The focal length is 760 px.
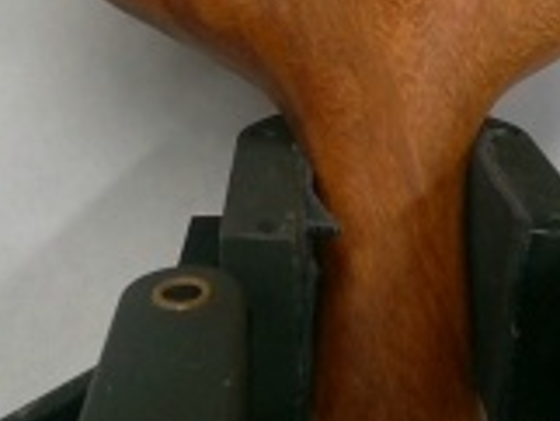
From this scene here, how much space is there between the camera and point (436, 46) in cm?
7.4

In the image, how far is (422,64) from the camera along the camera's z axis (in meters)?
0.074

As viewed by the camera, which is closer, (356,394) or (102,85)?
(356,394)

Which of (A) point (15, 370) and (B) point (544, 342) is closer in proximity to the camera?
(B) point (544, 342)

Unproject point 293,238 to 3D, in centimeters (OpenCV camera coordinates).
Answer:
(0.1, 0.2, 6.9)

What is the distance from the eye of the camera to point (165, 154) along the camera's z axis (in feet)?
0.376

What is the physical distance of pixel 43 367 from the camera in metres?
0.106

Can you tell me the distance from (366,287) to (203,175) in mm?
45

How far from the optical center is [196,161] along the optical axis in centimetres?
11.5

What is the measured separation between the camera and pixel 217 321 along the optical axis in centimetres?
6.5

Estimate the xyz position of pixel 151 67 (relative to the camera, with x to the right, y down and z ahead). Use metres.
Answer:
(-0.020, -0.023, 0.118)

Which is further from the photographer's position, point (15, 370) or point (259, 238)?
point (15, 370)

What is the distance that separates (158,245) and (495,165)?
2.12 inches

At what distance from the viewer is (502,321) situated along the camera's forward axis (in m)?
0.072

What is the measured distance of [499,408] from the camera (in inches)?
2.92

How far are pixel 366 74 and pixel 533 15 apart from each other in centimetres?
1.9

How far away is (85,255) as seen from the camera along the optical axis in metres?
0.110

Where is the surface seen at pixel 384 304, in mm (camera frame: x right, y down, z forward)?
(11, 9, 76)

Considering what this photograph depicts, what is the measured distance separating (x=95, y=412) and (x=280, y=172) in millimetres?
34

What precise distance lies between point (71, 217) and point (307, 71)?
0.052 meters

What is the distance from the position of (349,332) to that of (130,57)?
63mm
